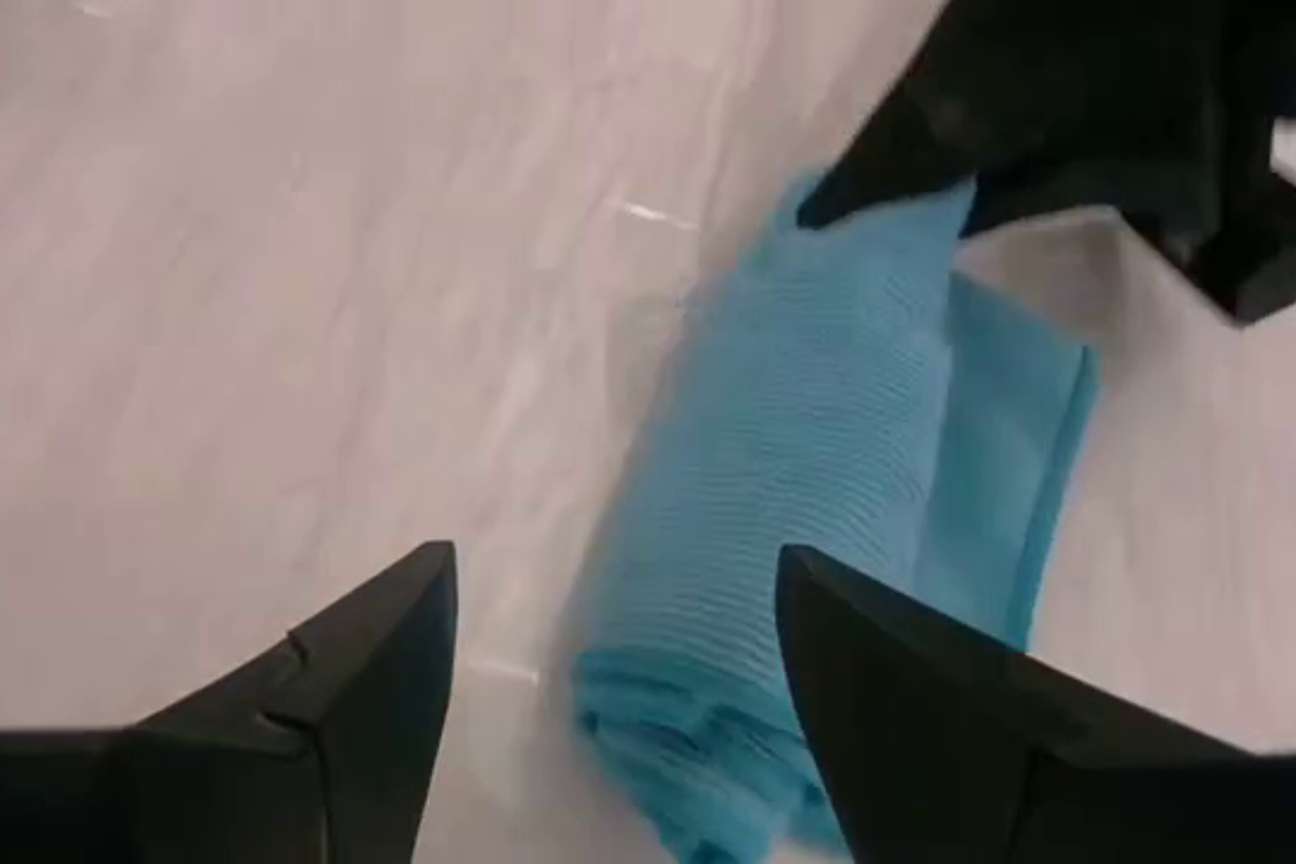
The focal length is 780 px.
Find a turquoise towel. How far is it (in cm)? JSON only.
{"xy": [867, 423], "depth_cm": 15.3}
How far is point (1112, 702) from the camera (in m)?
0.07
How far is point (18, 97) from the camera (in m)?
0.19
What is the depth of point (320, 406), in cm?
17.6
